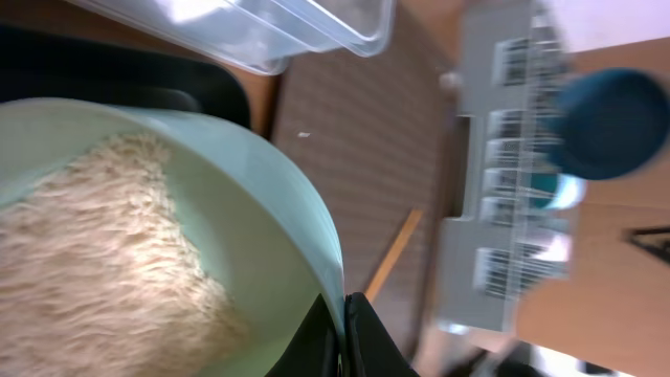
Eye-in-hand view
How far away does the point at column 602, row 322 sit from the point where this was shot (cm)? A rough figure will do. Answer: It's about 84 cm away.
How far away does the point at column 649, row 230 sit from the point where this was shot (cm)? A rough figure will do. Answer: It's about 42 cm away.
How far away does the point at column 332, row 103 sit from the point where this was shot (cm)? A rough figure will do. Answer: It's about 30 cm away.
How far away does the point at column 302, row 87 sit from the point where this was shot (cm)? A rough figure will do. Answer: It's about 27 cm away.
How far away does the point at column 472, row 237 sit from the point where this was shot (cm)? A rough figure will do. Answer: It's about 48 cm away.
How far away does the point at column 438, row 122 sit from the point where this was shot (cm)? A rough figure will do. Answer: It's about 46 cm away.
